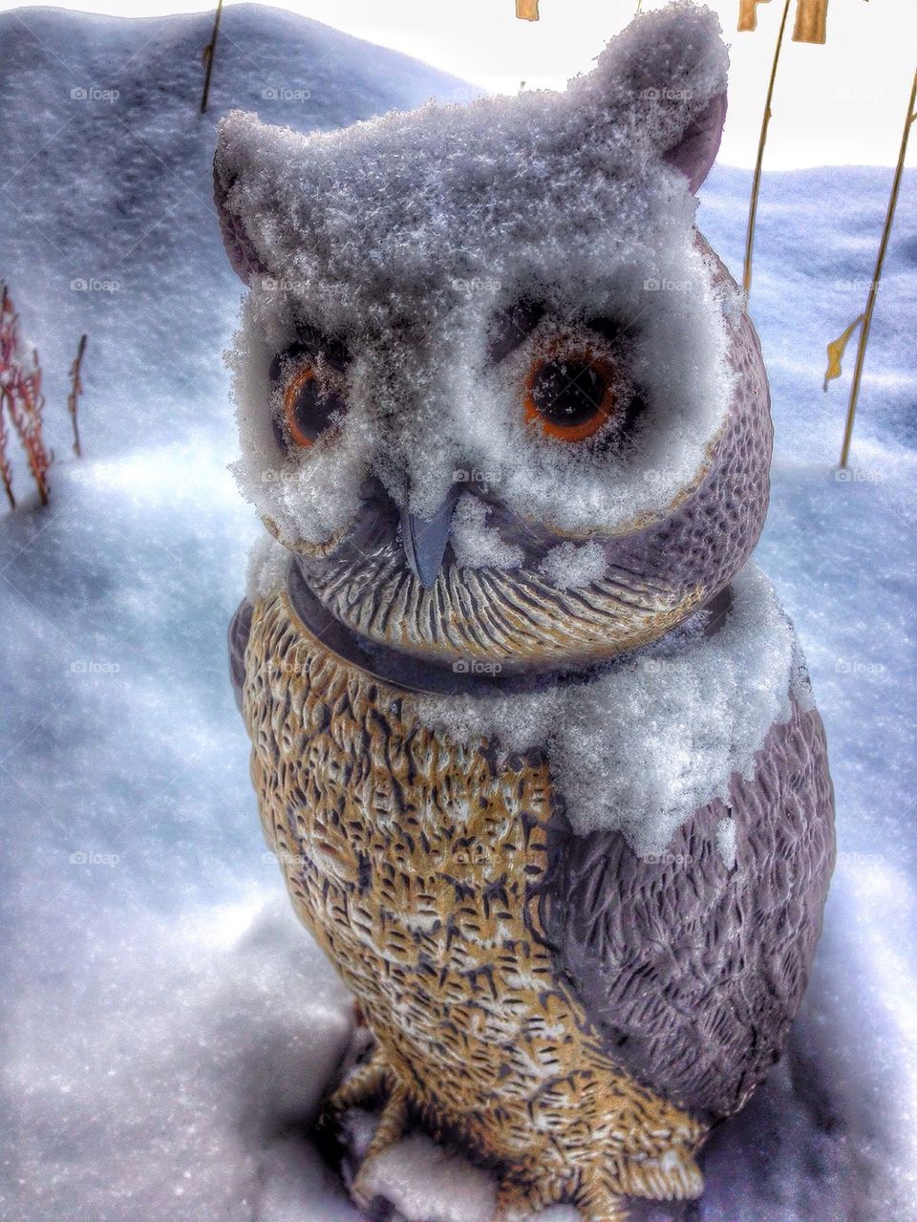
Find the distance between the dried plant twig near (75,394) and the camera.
90.8 cm
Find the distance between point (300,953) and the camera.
75.2 cm
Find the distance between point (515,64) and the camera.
95.5 cm
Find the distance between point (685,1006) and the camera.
55.2 cm
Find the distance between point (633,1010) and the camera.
54.1 cm
